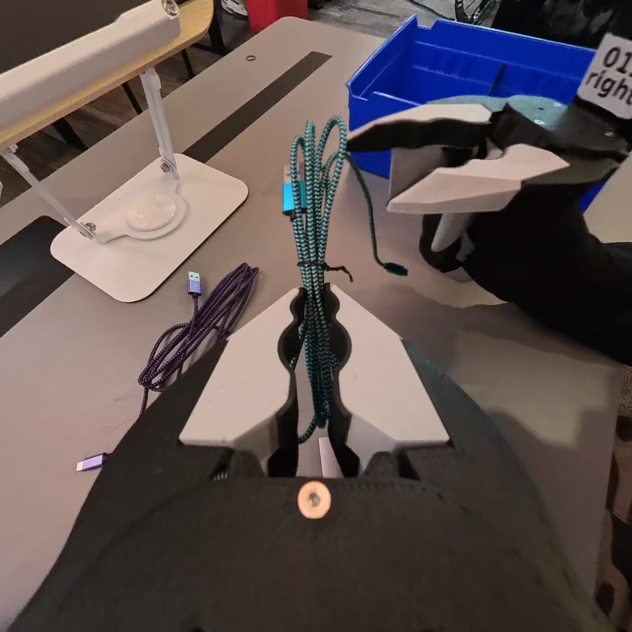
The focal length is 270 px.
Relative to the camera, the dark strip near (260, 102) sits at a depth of 47 centimetres.
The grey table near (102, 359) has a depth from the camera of 28 centimetres.
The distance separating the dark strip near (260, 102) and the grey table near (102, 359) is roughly 48 centimetres.
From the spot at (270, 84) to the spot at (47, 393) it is 59 centimetres.
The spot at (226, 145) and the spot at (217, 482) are 49 centimetres apart.
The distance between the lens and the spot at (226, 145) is 42 centimetres.
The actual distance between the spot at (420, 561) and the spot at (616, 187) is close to 56 centimetres.
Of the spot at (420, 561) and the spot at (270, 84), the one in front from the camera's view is the spot at (420, 561).
